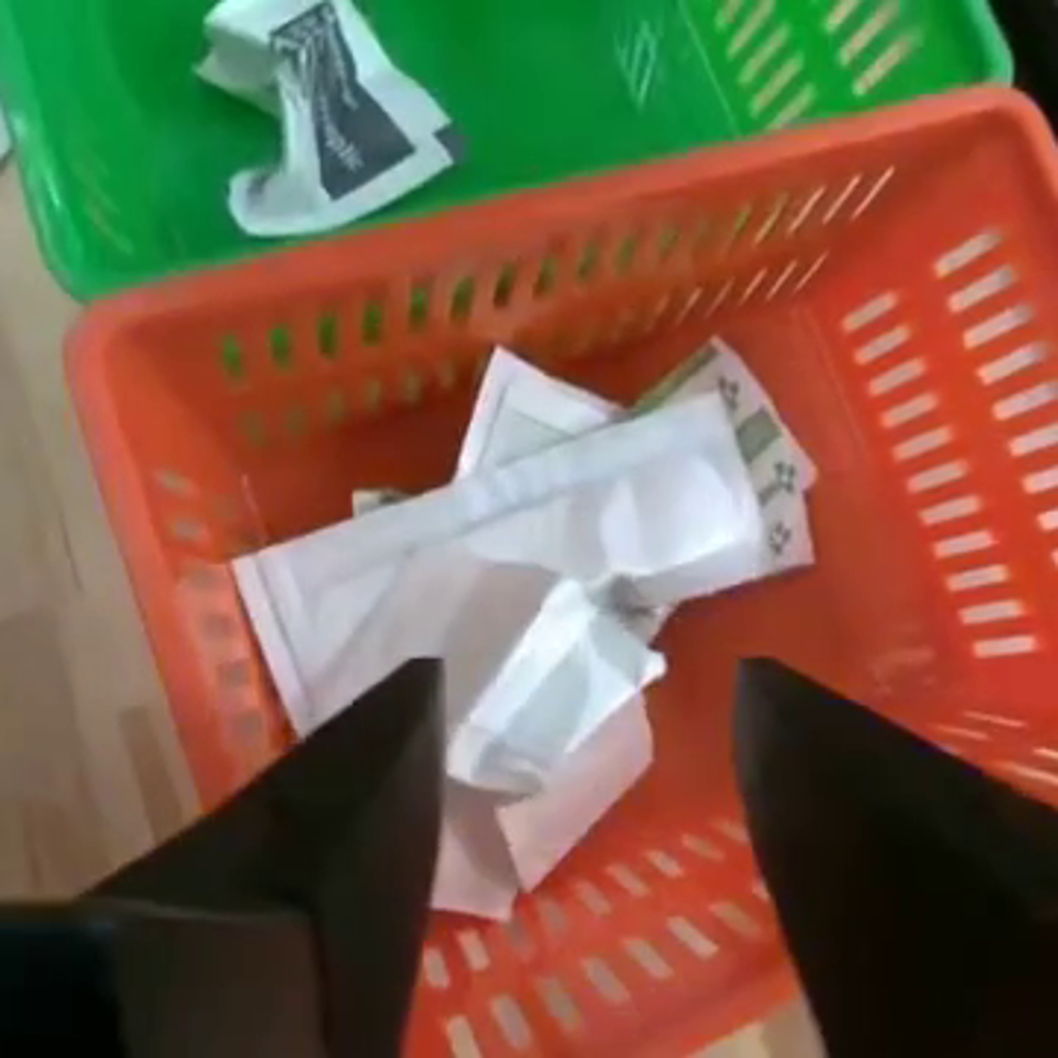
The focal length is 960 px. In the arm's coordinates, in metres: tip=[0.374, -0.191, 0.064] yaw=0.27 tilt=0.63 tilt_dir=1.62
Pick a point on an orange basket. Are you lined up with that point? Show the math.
Orange basket: pixel (1024, 589)
Where the gripper would land if it went straight down: (529, 721)
Gap right in the image ≈ 0.093 m
Gap up in the image ≈ 0.025 m
Image right, in the arm's axes = (cos(yaw), sin(yaw)) = (cos(0.27), sin(0.27)) = (0.964, 0.267)
Image up, in the arm's axes = (-sin(yaw), cos(yaw)) = (-0.267, 0.964)
Move = gap right × image right + gap up × image up = 0.093 × (0.964, 0.267) + 0.025 × (-0.267, 0.964) = (0.083, 0.049) m
Goal = tip + move = (0.374, -0.191) + (0.083, 0.049) = (0.457, -0.142) m
Length of the move = √(0.083² + 0.049²) = 0.096 m
Lined up (within 0.02 m)? 0.096 ≥ 0.02, so no
